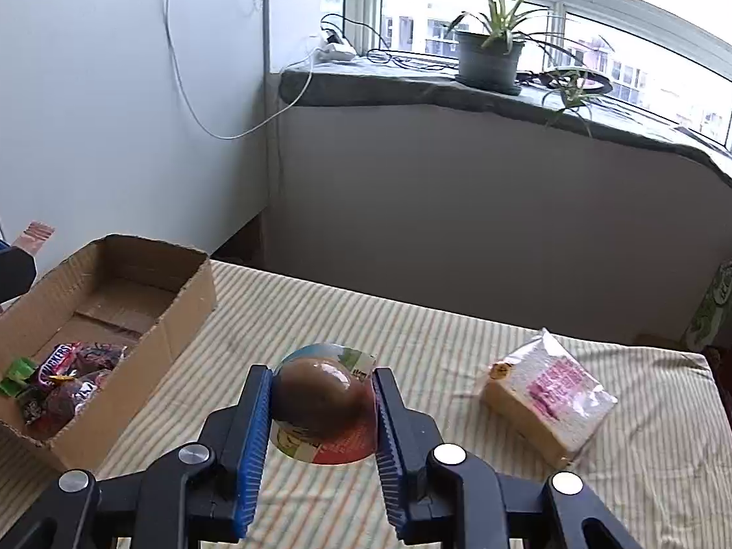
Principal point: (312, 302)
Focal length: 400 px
What are the camera-frame x, y, z coordinates of the brown egg-shaped snack, in centimetres? The axes are x right, y down, z forward.
(0.0, 3.1, 10.0)

